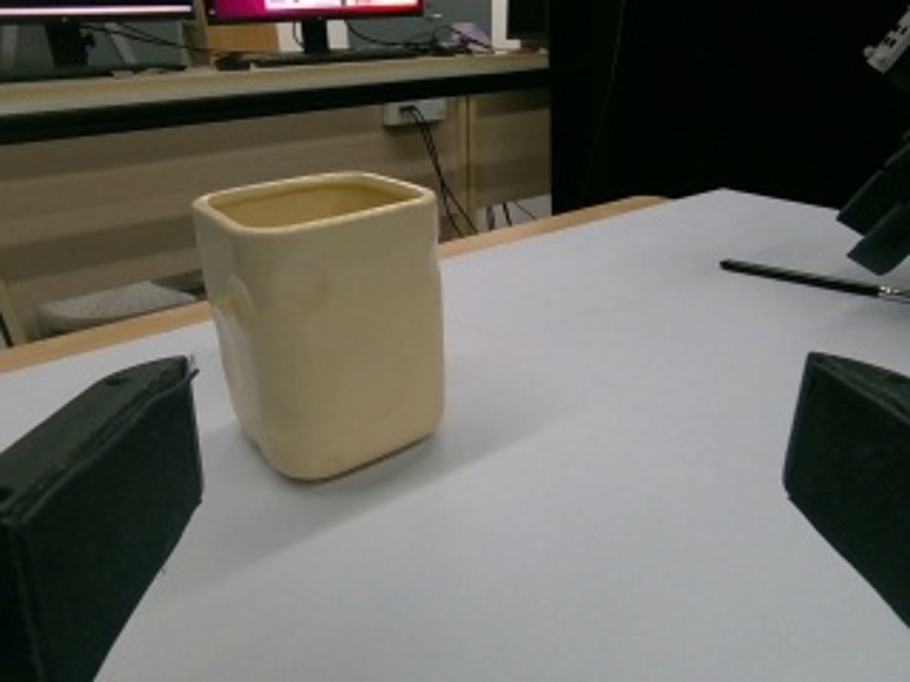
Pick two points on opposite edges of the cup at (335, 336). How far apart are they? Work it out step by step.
Actual span: about 13.2 cm
Edges: (309, 177), (357, 466)
Span in the image = sqrt((357 - 309)^2 + (466 - 177)^2) = 293 px
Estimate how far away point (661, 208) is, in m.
0.626
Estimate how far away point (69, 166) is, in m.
1.237
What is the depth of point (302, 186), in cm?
28.0
